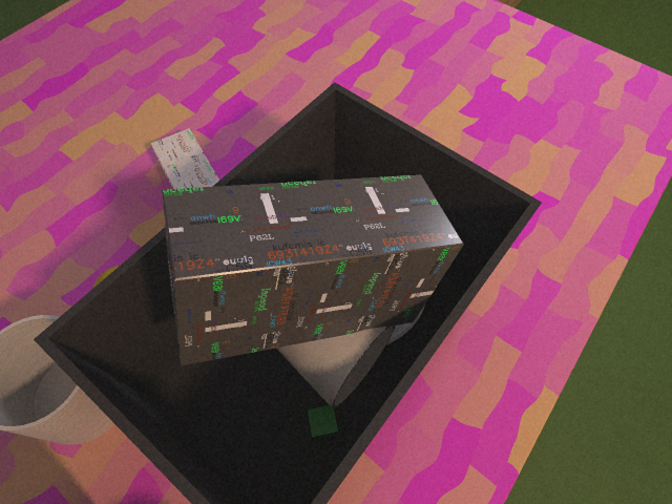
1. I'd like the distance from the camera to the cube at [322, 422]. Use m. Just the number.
0.405
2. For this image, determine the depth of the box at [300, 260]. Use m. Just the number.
0.249
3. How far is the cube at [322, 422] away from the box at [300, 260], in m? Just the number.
0.213
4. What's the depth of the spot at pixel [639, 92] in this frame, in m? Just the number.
0.647
